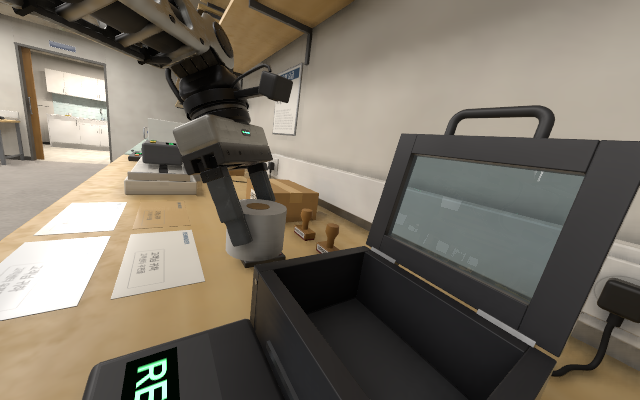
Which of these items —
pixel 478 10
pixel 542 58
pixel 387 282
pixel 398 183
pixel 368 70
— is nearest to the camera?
pixel 387 282

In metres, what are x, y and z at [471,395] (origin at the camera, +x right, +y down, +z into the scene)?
(0.133, 0.171, 0.200)

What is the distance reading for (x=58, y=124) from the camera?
254.10 inches

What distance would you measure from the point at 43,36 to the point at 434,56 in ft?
23.10

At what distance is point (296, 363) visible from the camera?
0.525ft

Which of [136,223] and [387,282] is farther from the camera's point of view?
[136,223]

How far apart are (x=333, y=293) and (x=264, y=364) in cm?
11.8

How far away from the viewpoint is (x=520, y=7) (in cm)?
39.5

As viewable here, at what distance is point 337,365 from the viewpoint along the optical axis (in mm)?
138

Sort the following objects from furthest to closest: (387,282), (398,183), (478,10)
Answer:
1. (478,10)
2. (398,183)
3. (387,282)

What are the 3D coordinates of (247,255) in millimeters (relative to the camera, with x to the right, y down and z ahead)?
(-82, 62, 256)

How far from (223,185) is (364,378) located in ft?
0.73

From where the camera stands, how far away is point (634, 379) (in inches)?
11.19

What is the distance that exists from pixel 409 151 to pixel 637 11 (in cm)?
35.4

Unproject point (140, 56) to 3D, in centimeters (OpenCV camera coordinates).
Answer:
(-15.5, -12.4, 19.6)

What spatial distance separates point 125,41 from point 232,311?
11.87 inches

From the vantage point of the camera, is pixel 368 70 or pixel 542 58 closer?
pixel 542 58

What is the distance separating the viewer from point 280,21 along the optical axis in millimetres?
880

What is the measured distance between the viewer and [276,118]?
1240 millimetres

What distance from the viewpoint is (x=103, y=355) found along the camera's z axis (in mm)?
224

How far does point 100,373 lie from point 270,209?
7.44 inches

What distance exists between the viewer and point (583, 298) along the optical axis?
0.527 feet
